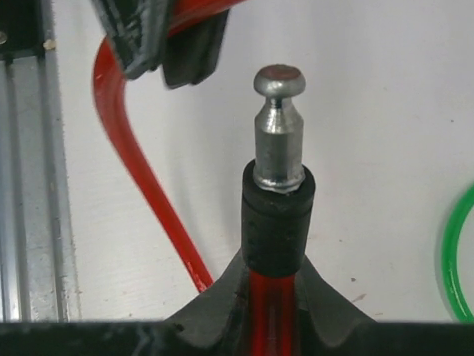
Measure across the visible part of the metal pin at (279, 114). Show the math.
True size ≈ 2.6 cm
Edge pixels: (278, 192), (280, 65)
Apparent size = √((280 - 278)² + (192 - 65)²) = 127 px
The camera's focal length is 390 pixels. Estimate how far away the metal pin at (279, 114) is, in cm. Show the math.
Depth = focal length · true size / apparent size = 390 · 2.6 / 127 = 8.0 cm
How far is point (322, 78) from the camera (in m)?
0.373
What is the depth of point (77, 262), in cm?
32.9
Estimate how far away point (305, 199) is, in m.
0.085
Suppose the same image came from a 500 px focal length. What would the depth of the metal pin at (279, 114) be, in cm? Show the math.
Depth = focal length · true size / apparent size = 500 · 2.6 / 127 = 10.2 cm
